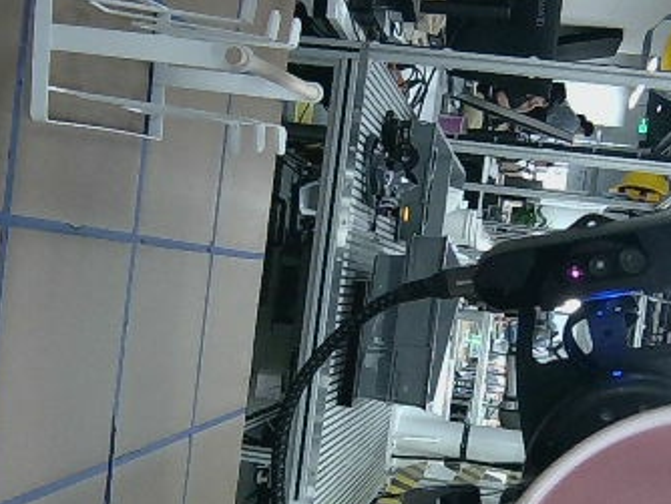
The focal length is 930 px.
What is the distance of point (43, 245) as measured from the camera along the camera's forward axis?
2.668 ft

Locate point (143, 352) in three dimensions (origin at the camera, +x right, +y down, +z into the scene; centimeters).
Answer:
(-21.1, 11.2, 104.1)

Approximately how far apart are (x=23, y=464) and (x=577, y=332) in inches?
25.28

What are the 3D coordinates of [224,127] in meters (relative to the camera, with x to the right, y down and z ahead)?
(-0.139, -0.156, 1.210)

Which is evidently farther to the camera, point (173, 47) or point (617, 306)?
point (173, 47)

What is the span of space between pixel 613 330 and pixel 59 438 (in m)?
0.69

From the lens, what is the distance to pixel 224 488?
4.478 feet

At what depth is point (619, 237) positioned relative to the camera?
304 millimetres

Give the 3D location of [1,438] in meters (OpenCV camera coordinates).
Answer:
(-0.275, 0.154, 0.778)

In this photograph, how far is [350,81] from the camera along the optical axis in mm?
1989

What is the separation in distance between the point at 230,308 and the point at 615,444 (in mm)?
1154

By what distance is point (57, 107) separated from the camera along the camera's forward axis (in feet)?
2.67

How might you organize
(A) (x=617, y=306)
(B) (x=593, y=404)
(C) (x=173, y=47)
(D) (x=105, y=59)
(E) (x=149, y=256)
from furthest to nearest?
1. (E) (x=149, y=256)
2. (D) (x=105, y=59)
3. (C) (x=173, y=47)
4. (A) (x=617, y=306)
5. (B) (x=593, y=404)

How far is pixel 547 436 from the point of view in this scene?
11.19 inches

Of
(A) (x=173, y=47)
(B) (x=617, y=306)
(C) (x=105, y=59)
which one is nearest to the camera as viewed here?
(B) (x=617, y=306)

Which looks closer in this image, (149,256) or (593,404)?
(593,404)

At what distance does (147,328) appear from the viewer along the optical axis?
3.415 ft

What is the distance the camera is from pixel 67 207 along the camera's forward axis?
2.787ft

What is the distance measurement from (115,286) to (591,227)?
71.3cm

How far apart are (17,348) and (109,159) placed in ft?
0.71

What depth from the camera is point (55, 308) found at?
2.777 feet

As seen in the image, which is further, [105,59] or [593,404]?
[105,59]

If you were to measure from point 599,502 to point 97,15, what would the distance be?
2.551 ft
